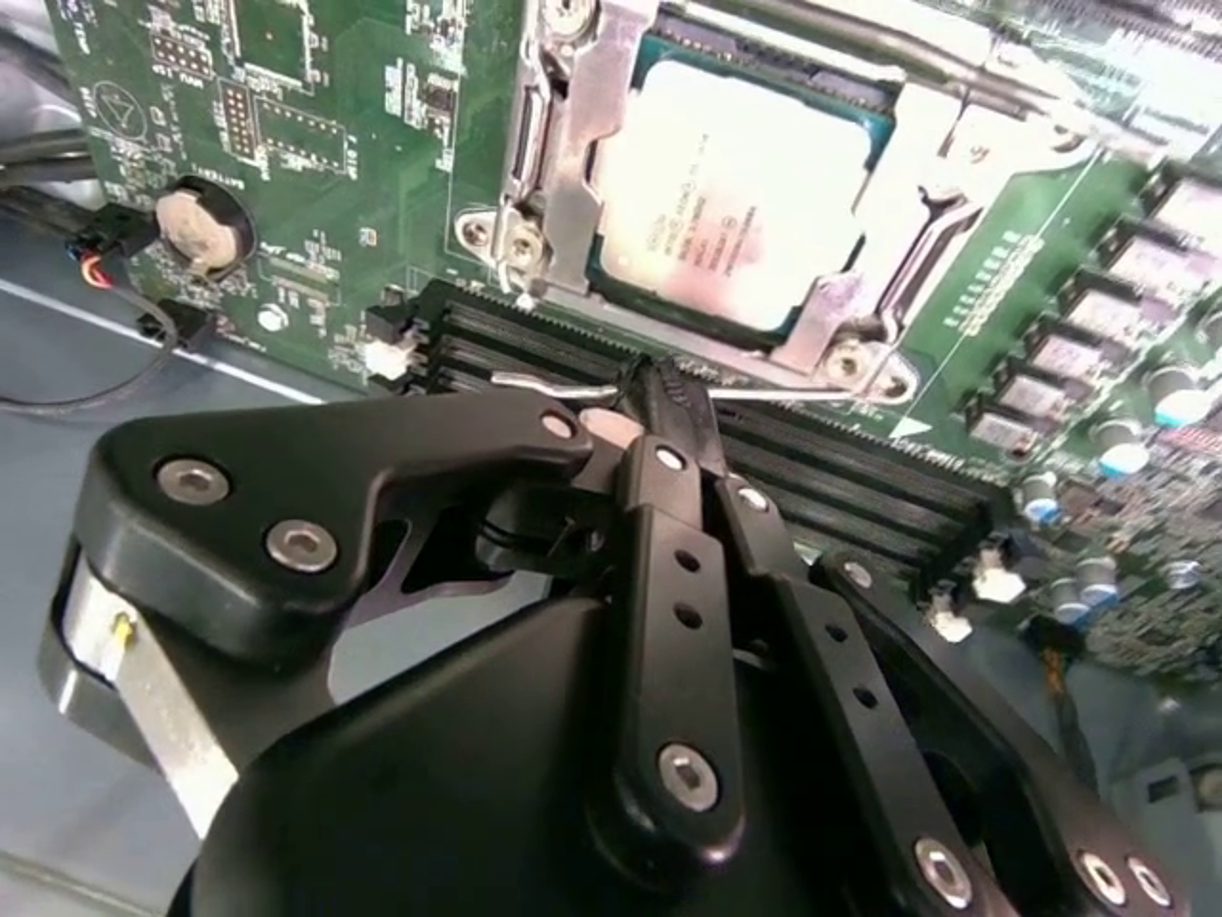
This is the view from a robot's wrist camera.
**Would the cpu located at (736, 191) go between two walls 1 inch apart? (Y/N)**
N

**depth from camera for the cpu located at (736, 191)
(Unit: inches)**
5.2 inches

**farther from camera: the round coin battery located at (201, 228) or the socket located at (575, 115)?**
The round coin battery

